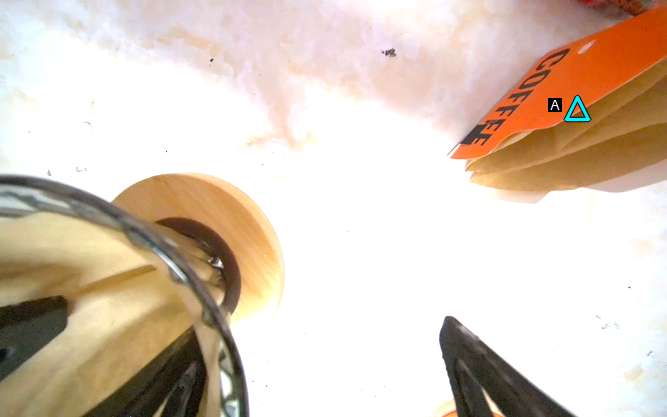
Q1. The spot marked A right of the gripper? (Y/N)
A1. Y

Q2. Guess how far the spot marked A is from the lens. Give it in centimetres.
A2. 12.8cm

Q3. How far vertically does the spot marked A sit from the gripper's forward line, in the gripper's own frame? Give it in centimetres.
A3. Up: 7.1cm

